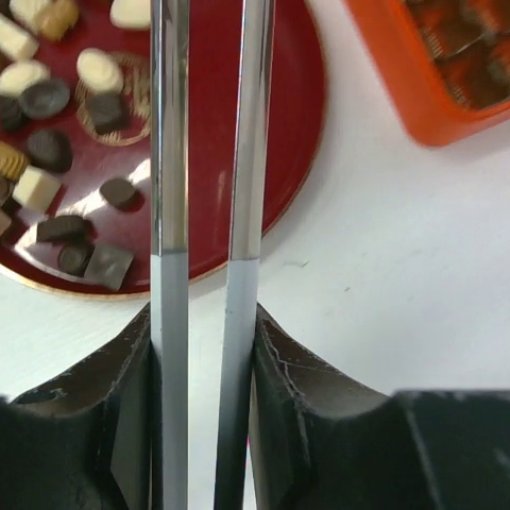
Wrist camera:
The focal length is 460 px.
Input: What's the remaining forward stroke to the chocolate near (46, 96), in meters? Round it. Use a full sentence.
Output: Counting only the direction the gripper points, the chocolate near (46, 96) is ahead of the jaw tips by 0.22 m.
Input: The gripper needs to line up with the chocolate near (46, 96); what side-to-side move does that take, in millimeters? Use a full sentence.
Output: Centering the tool tip on the chocolate near (46, 96) calls for a sideways translation of 116 mm left.
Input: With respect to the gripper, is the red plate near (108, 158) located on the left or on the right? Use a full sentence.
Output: To bring the tool in line with the red plate near (108, 158), nudge it left.
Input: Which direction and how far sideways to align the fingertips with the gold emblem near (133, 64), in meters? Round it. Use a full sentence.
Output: Lining my fingers up with the gold emblem near (133, 64) takes a sideways move of 0.05 m left.
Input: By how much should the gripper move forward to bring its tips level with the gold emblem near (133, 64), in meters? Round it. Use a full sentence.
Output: The along-axis distance from the fingertips to the gold emblem near (133, 64) works out to 0.25 m.
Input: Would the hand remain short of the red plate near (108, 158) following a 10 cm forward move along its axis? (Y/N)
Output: Y.
